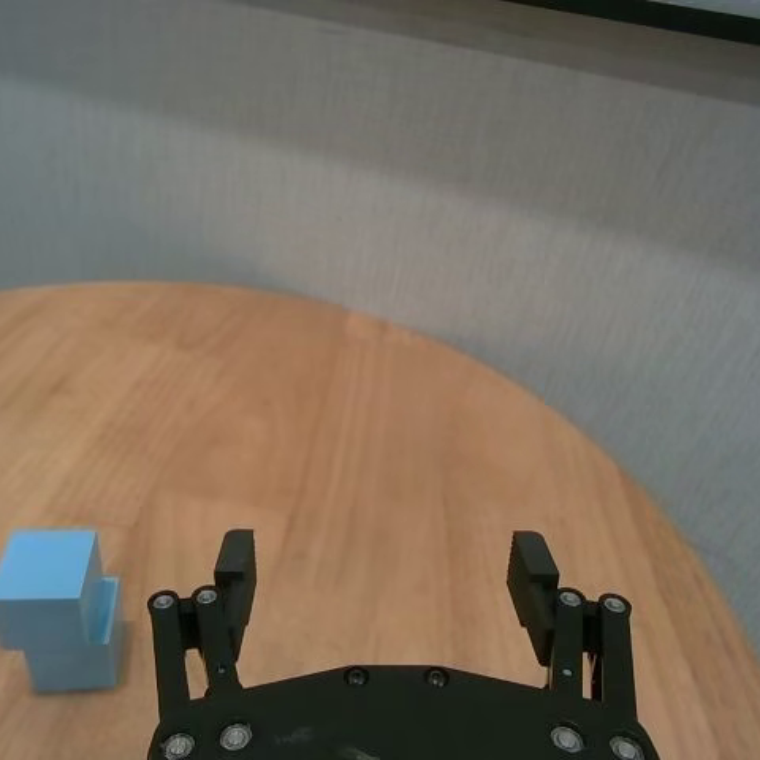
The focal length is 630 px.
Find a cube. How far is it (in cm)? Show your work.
Position in the image: (45, 589)
Edges: (45, 531), (45, 649)
Size in the image = 649 - 531 = 118 px
True size ≈ 4.2 cm
Distance = focal length · true size / size in the image = 630 · 4.2 / 118 = 22.4 cm
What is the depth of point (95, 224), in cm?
59.5
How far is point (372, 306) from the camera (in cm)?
52.3
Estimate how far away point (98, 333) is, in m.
0.45
